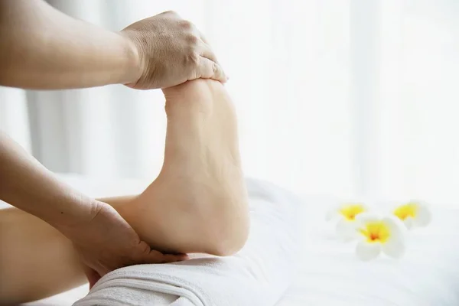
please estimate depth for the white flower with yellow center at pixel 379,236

122 cm.

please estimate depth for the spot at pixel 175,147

105 cm.

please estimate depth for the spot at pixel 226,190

106 cm.

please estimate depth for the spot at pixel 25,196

99 cm.

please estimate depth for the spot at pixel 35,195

99 cm.

